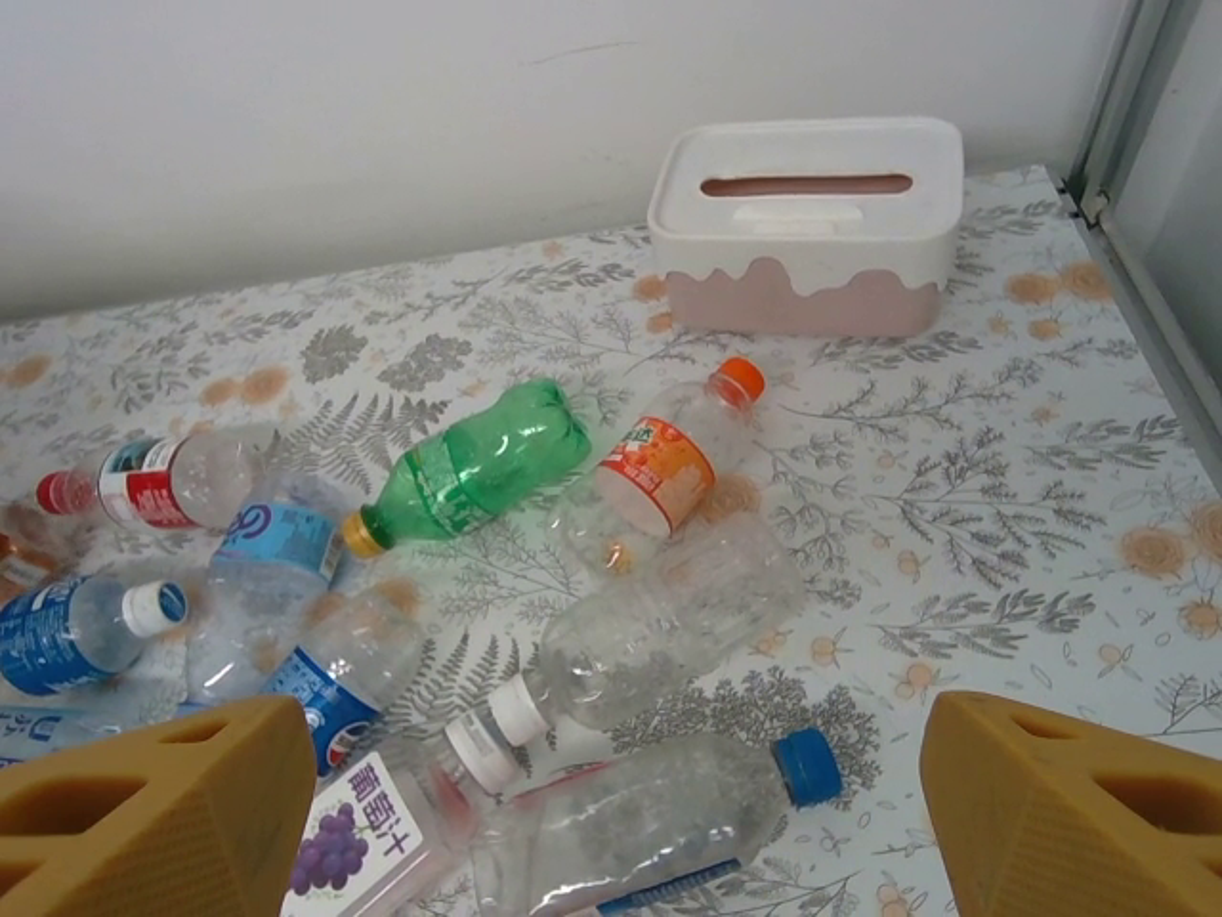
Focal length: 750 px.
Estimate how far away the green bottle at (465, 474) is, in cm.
46.0
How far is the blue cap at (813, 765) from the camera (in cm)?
32.5
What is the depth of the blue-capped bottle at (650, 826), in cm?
32.8
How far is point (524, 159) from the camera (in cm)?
63.3
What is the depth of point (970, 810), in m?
0.082
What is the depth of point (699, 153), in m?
0.518
